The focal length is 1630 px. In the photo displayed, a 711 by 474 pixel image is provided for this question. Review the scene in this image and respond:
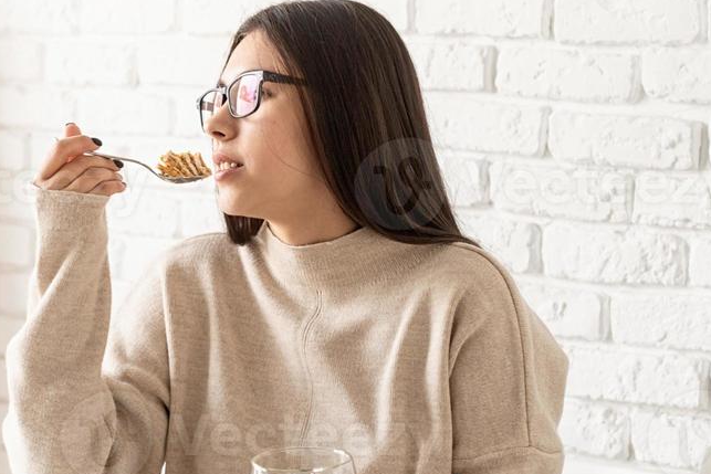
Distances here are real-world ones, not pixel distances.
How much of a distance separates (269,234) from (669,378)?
72 centimetres

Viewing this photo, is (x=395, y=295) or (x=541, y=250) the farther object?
(x=541, y=250)

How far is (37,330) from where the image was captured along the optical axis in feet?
6.09

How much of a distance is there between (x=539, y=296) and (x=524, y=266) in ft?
0.17

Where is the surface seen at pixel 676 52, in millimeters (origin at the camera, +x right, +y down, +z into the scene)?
(448, -260, 2347)

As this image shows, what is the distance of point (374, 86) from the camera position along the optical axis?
1901 mm

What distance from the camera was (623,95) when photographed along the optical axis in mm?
2400

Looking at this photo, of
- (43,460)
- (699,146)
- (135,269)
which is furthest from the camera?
(135,269)

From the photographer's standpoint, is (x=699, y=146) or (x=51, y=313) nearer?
(x=51, y=313)

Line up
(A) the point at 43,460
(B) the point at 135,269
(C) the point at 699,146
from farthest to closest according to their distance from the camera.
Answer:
(B) the point at 135,269
(C) the point at 699,146
(A) the point at 43,460

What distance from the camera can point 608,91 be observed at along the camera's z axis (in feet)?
7.91

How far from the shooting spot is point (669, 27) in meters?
2.35

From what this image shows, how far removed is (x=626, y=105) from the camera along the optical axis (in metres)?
2.40

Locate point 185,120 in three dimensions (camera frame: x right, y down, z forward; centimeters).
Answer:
(-30, -21, 291)

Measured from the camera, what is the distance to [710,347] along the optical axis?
236 cm

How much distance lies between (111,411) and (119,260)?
116 cm

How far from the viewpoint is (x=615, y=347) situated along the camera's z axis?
2.45 m

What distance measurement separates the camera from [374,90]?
1.90 m

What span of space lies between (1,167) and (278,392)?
4.76 feet

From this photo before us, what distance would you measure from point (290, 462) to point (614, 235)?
1.10m

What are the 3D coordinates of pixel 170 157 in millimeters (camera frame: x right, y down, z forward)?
(-232, -100, 2043)

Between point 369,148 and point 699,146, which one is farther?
point 699,146

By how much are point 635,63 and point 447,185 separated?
37cm
